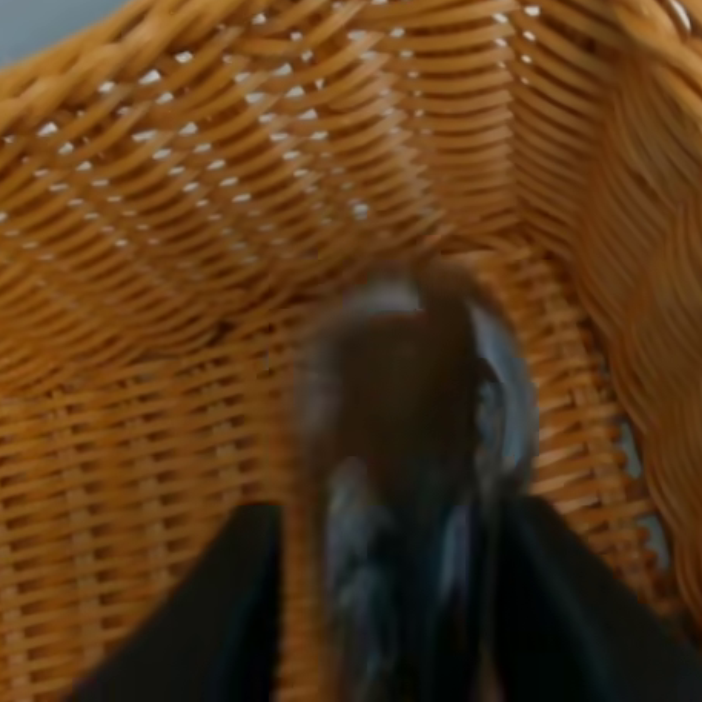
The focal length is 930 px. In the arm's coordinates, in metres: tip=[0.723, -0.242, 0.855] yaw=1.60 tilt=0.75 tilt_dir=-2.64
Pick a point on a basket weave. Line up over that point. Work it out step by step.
Basket weave: pixel (108, 272)
Where the gripper would land: (536, 572)
Gap right in the image: about -0.087 m
Gap up in the image: about 0.067 m
Image right, in the arm's axes = (cos(yaw), sin(yaw)) = (cos(1.60), sin(1.60)) = (-0.029, 1.000)
Image up, in the arm's axes = (-sin(yaw), cos(yaw)) = (-1.000, -0.029)
Move = gap right * image right + gap up * image up = -0.087 * (-0.029, 1.000) + 0.067 * (-1.000, -0.029) = (-0.064, -0.089) m
Goal = tip + move = (0.723, -0.242) + (-0.064, -0.089) = (0.659, -0.331) m
Distance to move = sqrt((-0.064)^2 + (-0.089)^2) = 0.110 m
Lined up before moving (within 0.02 m)? 0.110 >= 0.02, so no
